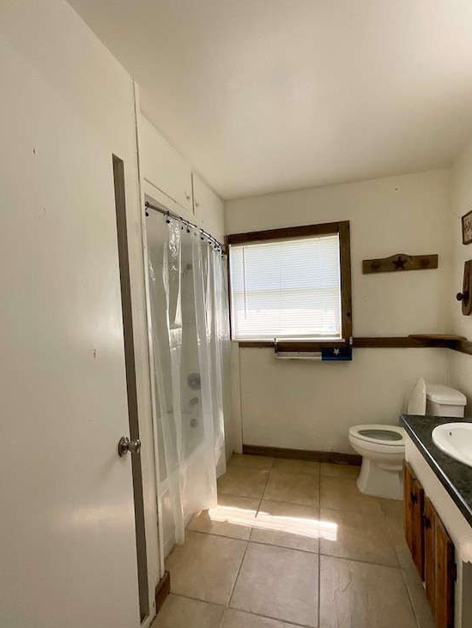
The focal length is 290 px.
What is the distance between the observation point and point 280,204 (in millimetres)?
2606

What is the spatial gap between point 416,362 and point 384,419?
55 cm

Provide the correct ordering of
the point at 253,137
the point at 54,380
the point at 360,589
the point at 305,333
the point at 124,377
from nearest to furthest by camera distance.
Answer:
the point at 54,380, the point at 124,377, the point at 360,589, the point at 253,137, the point at 305,333

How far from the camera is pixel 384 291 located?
7.81ft

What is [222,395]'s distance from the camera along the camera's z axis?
92.4 inches

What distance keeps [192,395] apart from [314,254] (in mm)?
1605

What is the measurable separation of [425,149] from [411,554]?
2429 mm

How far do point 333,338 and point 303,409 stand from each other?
698mm

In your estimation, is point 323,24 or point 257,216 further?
point 257,216

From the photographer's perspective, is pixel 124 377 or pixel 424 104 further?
pixel 424 104

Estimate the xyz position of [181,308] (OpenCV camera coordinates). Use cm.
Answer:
(-34, -3, 180)

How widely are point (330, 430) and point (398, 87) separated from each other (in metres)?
2.39

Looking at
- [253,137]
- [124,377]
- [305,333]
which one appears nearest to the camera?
[124,377]

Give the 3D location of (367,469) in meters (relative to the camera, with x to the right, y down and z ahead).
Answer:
(0.97, 1.16, 2.06)

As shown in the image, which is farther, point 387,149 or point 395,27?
point 387,149

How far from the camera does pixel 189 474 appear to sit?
174cm

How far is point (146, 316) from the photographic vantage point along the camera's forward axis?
131 cm

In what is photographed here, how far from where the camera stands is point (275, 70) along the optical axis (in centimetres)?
129

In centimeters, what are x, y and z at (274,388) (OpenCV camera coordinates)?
(35, 69, 261)

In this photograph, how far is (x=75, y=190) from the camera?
830 millimetres

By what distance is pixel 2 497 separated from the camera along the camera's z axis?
1.81 feet

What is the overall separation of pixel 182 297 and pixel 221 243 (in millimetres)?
1014

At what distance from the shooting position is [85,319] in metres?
0.83
